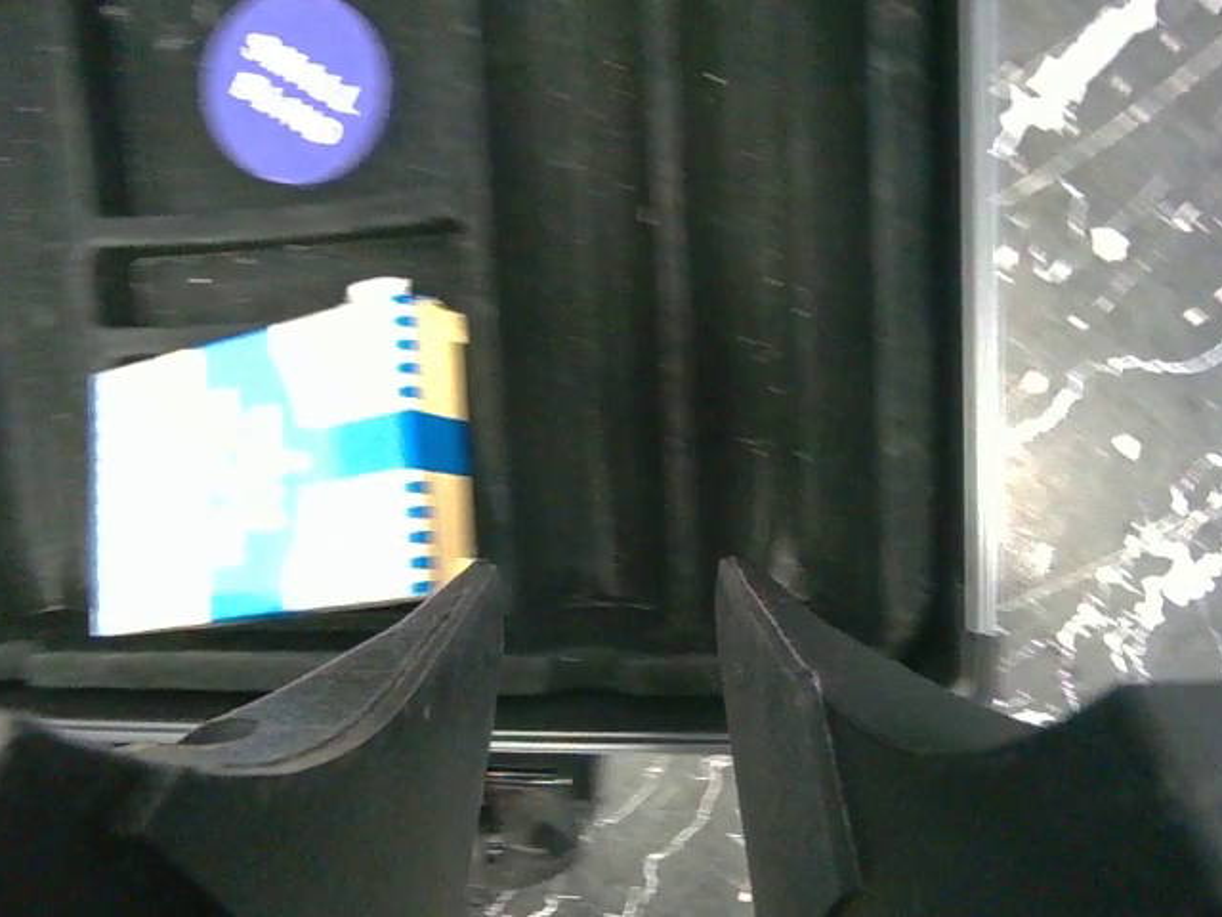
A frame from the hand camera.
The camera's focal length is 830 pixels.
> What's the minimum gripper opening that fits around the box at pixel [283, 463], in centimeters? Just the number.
6.3
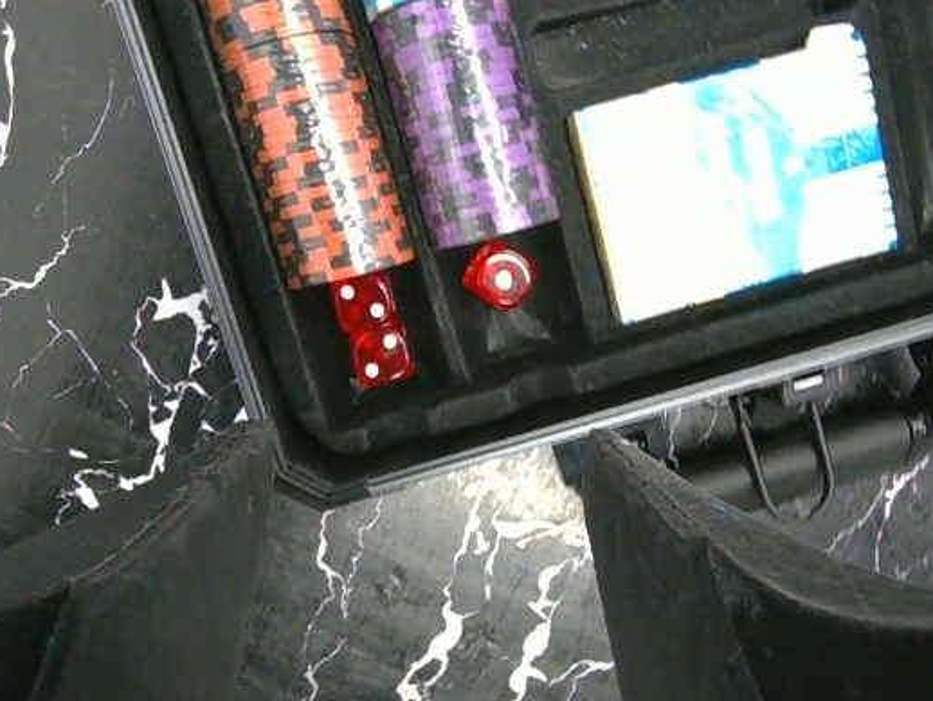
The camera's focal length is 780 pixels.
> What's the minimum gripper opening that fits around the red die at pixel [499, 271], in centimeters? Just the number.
2.1
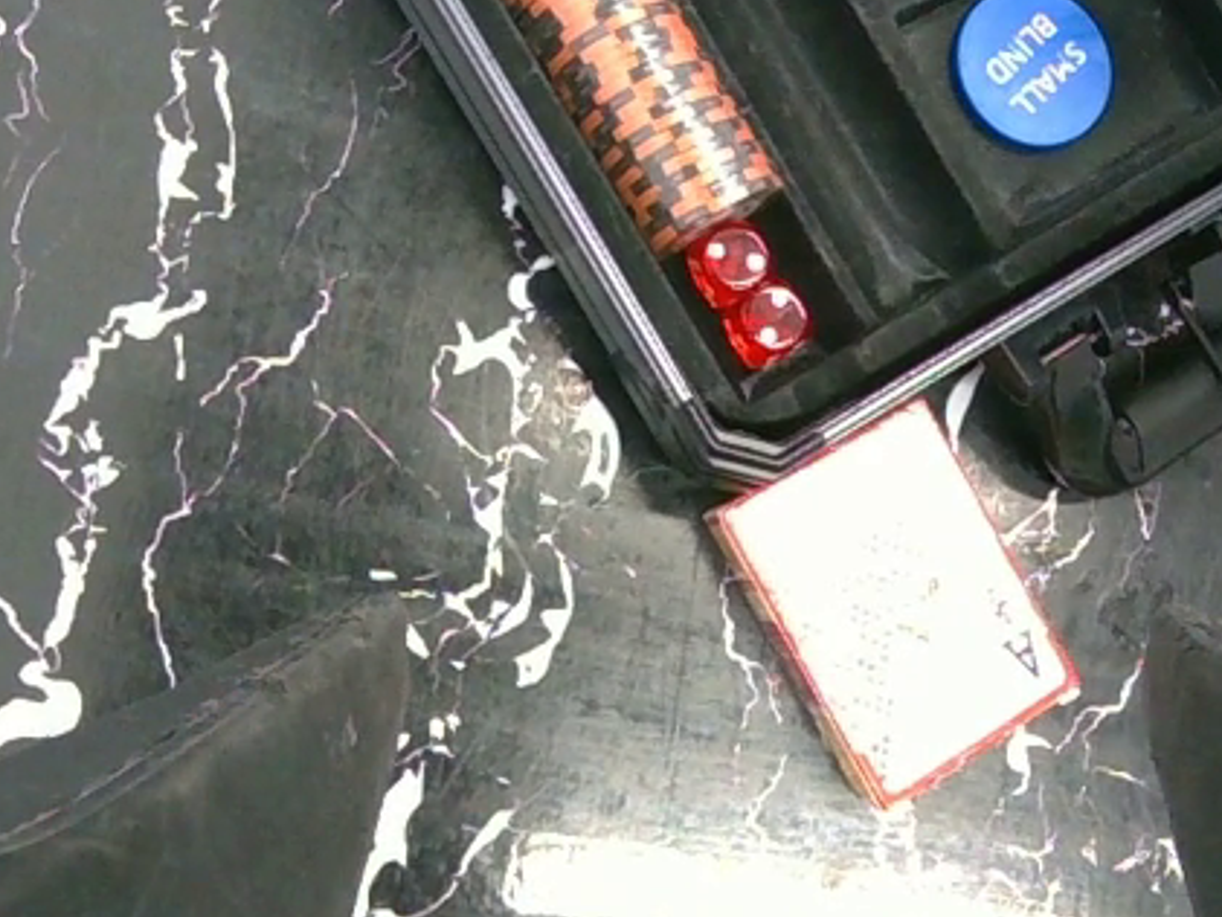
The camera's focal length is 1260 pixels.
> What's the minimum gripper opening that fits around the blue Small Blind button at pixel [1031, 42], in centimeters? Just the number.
4.9
